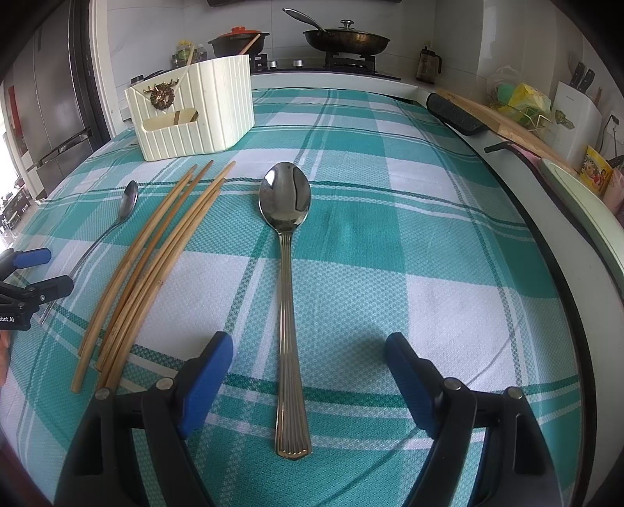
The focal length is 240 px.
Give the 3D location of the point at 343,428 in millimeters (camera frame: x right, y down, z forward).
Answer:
(16, 72, 91)

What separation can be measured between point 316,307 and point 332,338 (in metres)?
0.021

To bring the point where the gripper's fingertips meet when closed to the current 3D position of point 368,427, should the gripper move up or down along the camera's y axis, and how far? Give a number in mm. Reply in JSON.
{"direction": "down", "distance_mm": 36}

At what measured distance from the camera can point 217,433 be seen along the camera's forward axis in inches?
3.45

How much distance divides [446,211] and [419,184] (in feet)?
0.145

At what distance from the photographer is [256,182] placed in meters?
0.214

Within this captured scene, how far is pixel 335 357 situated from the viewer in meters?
0.114

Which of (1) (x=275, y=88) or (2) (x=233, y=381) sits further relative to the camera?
(1) (x=275, y=88)

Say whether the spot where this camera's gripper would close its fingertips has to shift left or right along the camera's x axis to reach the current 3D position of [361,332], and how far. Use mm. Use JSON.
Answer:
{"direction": "right", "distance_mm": 27}

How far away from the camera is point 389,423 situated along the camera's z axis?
91mm

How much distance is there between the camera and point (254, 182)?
0.214m

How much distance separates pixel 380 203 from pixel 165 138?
283mm

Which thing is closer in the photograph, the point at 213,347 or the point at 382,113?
the point at 213,347

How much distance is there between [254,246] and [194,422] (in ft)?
0.394

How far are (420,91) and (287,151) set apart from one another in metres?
0.520

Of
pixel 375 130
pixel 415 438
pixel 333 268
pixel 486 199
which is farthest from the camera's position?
pixel 375 130

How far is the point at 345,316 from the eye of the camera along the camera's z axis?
128 millimetres

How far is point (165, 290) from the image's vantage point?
0.138 meters

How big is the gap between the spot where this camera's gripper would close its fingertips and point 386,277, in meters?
0.059

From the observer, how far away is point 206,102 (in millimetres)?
208

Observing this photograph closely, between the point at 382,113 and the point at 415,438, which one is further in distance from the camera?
the point at 382,113

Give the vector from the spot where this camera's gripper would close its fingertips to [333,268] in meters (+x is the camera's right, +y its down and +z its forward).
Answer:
(0.015, -0.037, 0.019)

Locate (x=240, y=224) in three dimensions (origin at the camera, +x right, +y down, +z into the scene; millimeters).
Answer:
(-51, -35, 176)

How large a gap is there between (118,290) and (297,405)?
0.147 metres

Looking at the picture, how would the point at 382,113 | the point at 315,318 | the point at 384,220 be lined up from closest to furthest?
the point at 315,318, the point at 384,220, the point at 382,113

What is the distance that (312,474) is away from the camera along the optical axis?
0.252 feet

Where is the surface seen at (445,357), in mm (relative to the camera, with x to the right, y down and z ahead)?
(75, 48, 109)
